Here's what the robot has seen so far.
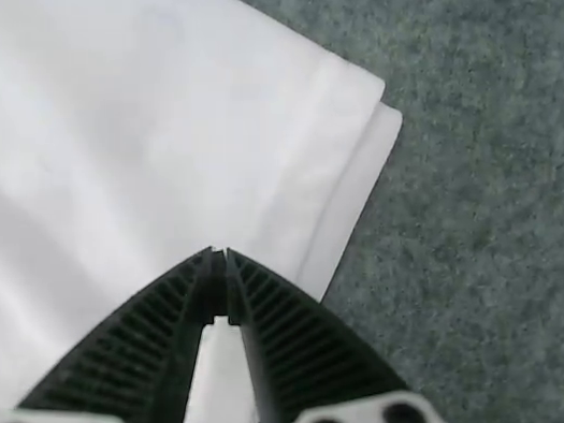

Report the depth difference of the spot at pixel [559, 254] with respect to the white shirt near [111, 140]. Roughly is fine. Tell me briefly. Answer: 0.04 meters farther.
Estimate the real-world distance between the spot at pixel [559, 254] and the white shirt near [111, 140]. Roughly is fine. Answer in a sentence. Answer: The distance is about 0.15 meters.
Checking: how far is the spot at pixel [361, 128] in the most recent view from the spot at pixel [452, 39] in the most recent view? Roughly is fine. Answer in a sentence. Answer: It's about 0.04 meters.
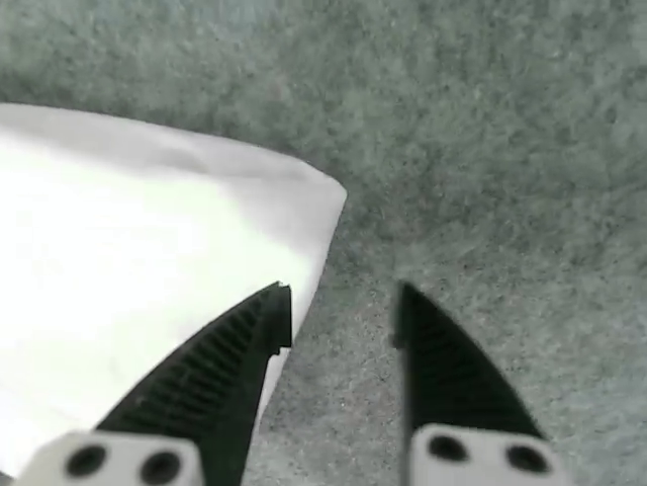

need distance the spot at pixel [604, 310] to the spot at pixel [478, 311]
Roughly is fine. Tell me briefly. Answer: ~0.04 meters
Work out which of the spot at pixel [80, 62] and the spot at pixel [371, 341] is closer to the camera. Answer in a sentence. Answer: It looks like the spot at pixel [80, 62] is nearer.
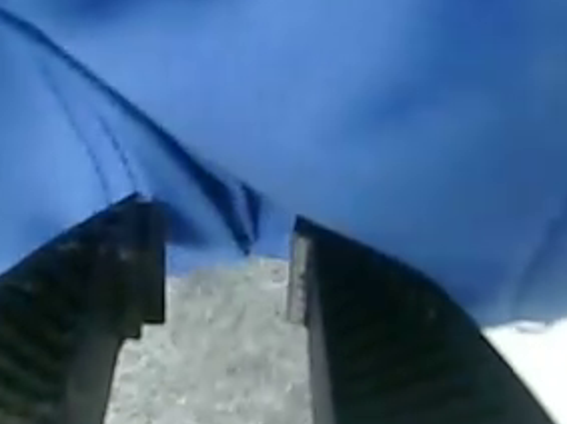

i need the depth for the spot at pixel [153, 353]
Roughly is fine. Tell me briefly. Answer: Approximately 0.15 meters.
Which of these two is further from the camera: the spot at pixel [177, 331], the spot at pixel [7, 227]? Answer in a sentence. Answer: The spot at pixel [177, 331] is farther.
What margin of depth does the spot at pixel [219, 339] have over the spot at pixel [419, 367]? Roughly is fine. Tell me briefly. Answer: Roughly 0.05 meters.
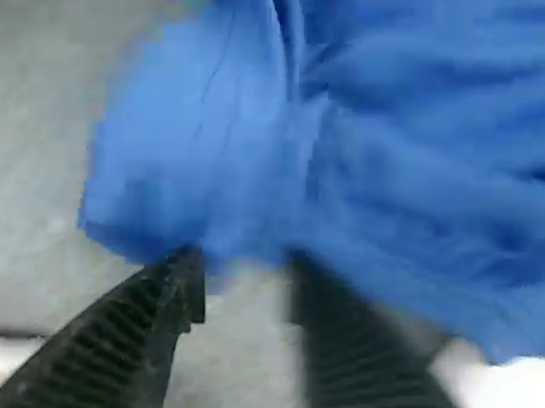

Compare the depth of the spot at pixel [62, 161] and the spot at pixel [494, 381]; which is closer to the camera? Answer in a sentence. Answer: The spot at pixel [62, 161] is closest.
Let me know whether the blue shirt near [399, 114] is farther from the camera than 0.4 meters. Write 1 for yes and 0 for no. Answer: 0
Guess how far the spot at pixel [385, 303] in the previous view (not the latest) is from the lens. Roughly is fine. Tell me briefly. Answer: Maybe 0.11 meters.
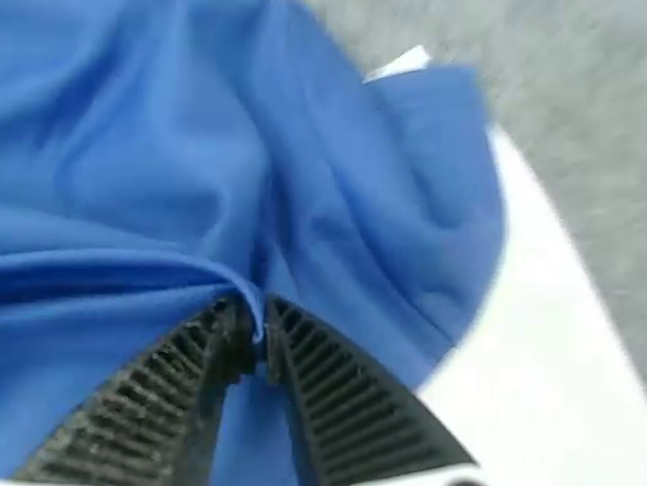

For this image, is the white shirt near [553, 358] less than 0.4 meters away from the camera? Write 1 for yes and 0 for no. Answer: 1
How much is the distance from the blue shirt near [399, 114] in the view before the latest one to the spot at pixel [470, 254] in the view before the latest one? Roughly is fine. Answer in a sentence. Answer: My estimate is 0.06 meters.
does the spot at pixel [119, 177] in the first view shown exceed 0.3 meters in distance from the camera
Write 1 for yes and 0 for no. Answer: 0
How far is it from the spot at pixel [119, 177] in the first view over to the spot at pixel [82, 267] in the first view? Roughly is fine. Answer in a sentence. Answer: The distance is about 0.03 meters.
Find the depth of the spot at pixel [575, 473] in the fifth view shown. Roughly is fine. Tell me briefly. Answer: Somewhere near 0.20 meters.
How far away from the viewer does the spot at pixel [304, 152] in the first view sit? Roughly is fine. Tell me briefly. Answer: Approximately 0.15 meters.
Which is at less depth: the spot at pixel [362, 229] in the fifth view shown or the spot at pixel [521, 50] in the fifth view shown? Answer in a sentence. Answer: The spot at pixel [362, 229] in the fifth view shown is closer to the camera.
